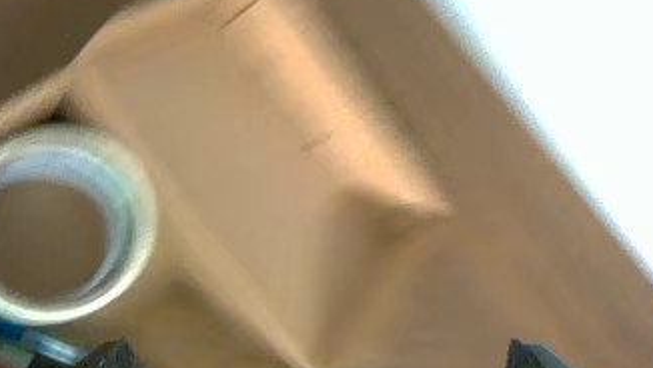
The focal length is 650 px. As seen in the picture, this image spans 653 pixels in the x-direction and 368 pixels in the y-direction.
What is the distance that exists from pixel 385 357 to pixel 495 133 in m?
0.190

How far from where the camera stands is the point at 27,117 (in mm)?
273

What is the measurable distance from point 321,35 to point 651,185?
298 millimetres

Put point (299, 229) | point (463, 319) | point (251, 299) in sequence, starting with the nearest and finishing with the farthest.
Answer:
point (251, 299) → point (299, 229) → point (463, 319)

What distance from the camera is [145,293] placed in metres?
0.382

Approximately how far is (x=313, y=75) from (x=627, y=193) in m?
0.306

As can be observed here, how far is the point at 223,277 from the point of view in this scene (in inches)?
11.66

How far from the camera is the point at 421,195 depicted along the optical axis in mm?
469

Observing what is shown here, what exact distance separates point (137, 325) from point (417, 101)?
0.245 meters

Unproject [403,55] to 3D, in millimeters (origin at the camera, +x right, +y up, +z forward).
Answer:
(57, 95, 472)

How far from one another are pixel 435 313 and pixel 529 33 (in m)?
0.228

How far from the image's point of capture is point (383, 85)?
46.3cm

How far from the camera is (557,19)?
47.5cm

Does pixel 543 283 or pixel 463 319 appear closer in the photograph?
pixel 463 319

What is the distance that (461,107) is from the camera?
1.614ft

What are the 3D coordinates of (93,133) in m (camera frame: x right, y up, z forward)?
(-0.102, 0.023, 0.282)

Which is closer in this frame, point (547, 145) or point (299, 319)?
point (299, 319)

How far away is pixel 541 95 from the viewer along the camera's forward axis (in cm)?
52.8

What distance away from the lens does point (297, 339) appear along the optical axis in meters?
0.317

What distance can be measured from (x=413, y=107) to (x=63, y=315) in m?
0.288

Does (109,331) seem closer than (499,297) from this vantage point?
Yes

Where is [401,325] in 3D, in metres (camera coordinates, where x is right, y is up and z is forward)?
(0.052, -0.097, 0.457)

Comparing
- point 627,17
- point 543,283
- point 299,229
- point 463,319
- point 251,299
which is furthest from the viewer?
point 543,283
